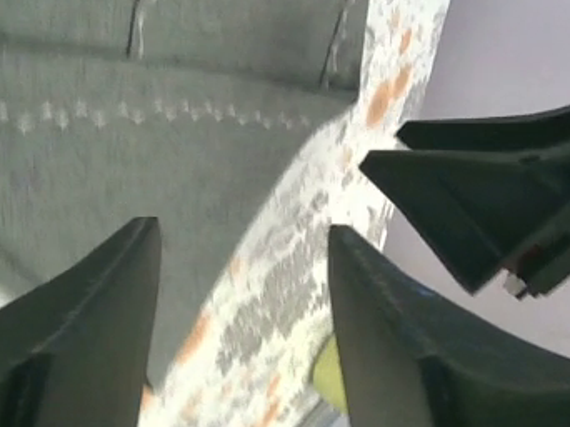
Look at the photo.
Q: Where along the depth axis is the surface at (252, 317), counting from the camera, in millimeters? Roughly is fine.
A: 469 millimeters
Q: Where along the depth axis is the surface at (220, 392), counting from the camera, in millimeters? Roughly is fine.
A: 474 millimeters
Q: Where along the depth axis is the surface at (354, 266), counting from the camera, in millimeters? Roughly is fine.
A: 116 millimeters
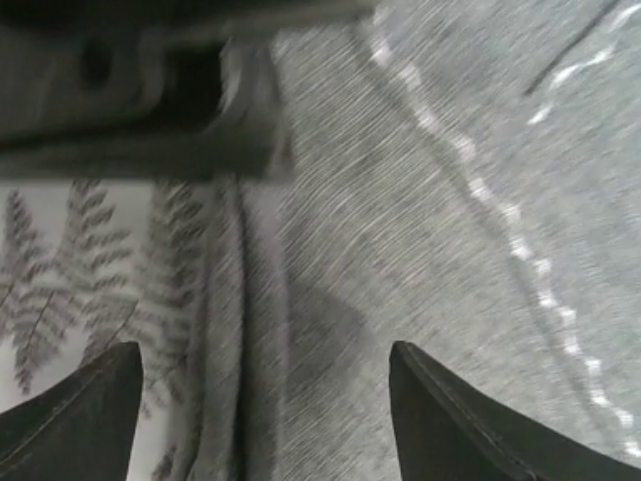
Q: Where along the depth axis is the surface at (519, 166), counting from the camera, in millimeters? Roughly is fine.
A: 184 millimeters
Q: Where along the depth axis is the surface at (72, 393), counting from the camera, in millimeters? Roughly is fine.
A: 105 millimeters
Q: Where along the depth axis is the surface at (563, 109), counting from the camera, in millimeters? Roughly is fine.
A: 184 millimeters
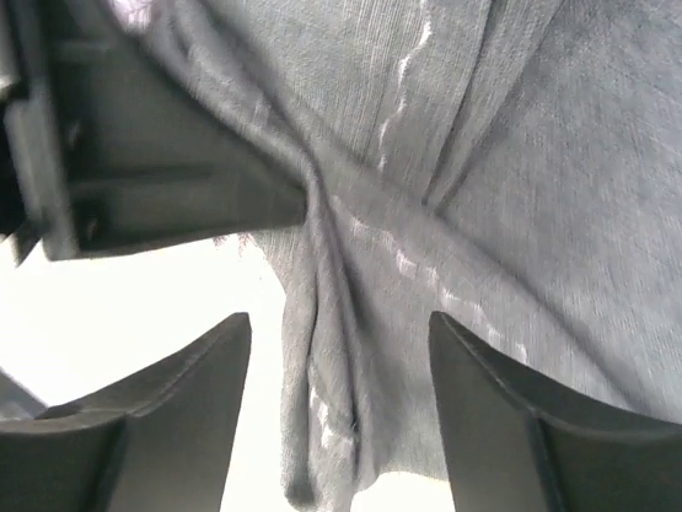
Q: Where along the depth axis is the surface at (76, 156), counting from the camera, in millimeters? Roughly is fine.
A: 143 millimeters
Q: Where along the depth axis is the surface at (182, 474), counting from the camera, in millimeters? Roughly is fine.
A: 86 millimeters
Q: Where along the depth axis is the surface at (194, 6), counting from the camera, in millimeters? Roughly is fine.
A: 182 millimeters
